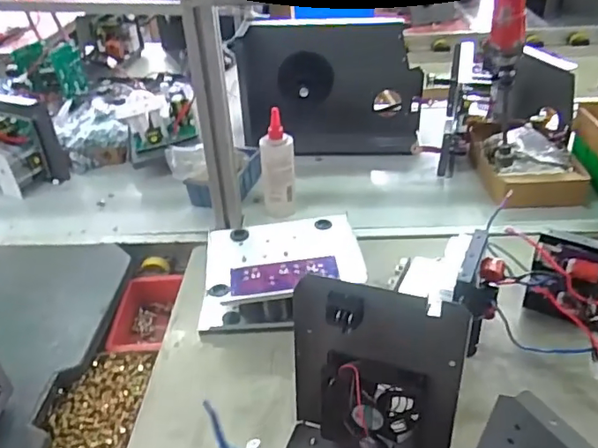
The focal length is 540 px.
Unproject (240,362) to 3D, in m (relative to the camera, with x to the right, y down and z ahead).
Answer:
(-0.072, 0.169, 0.659)

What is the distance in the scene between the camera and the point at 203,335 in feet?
2.263

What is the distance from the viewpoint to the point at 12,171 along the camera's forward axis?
975mm

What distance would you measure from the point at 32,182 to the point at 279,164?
50.1 centimetres

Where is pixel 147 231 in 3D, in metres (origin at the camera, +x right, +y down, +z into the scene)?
(-0.251, 0.012, 0.894)

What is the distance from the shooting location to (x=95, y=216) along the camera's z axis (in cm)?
93.6

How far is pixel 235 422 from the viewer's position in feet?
1.925

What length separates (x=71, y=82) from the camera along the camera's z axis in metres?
1.343

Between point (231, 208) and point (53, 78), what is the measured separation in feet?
2.634

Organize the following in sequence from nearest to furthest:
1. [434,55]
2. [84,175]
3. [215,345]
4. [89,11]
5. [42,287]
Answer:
[215,345], [42,287], [84,175], [89,11], [434,55]

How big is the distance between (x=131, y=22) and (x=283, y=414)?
4.597ft

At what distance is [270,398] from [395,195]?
1.578 feet

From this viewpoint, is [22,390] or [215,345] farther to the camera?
[215,345]

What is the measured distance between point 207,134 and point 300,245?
0.215 meters

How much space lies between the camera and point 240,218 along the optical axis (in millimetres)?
860

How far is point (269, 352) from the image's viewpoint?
669mm

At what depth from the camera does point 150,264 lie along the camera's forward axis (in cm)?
85.0

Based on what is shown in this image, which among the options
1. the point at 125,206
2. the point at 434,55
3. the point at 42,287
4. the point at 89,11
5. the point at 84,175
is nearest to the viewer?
the point at 42,287

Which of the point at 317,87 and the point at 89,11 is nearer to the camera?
the point at 317,87

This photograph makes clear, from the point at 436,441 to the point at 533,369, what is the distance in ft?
0.613

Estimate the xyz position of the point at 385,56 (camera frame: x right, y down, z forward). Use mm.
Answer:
(165, -317, 1023)

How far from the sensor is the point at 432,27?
1.720 metres

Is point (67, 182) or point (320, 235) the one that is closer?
point (320, 235)
